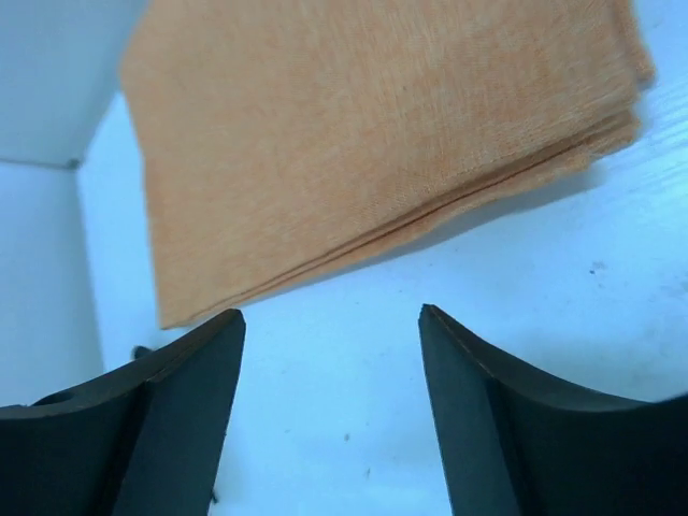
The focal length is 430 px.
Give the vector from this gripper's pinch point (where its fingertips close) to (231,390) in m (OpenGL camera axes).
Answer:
(-0.028, -0.018, 0.027)

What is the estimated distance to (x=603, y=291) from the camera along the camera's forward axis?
0.19 meters

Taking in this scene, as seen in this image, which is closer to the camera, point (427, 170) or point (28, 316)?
point (427, 170)

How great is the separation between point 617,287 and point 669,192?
0.143 ft

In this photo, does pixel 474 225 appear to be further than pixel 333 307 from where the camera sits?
No

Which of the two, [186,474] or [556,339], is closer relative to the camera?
[186,474]

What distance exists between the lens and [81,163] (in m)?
0.74

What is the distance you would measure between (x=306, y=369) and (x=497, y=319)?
16.2 centimetres

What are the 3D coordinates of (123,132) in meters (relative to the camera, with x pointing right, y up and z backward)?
(-0.312, 0.180, -0.590)

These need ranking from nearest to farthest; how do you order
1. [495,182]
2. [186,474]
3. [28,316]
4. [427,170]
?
[186,474] < [495,182] < [427,170] < [28,316]

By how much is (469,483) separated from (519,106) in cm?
16.2

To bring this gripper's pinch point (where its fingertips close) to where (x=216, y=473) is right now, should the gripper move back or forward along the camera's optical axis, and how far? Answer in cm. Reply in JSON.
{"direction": "back", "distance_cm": 4.1}

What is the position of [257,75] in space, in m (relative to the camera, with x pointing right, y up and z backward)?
(-0.073, 0.152, -0.346)

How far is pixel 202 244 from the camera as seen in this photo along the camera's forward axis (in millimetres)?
414

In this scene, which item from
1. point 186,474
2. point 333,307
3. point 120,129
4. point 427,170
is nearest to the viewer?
point 186,474

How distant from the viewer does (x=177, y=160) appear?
44.5 centimetres

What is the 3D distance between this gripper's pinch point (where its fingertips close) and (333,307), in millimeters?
158

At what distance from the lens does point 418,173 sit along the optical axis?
22.8cm

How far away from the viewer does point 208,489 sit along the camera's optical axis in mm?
107

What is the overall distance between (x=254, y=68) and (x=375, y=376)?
0.26 meters

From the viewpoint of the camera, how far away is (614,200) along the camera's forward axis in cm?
18.4

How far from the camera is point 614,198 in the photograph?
18.4 centimetres

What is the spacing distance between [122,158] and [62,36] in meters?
0.16

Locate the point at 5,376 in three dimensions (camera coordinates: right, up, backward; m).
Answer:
(-0.527, -0.179, -0.651)

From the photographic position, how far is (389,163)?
24.7cm

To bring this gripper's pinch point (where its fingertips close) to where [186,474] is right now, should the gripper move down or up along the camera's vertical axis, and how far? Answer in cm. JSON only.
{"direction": "down", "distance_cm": 2.7}

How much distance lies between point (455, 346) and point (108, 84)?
68.2 cm
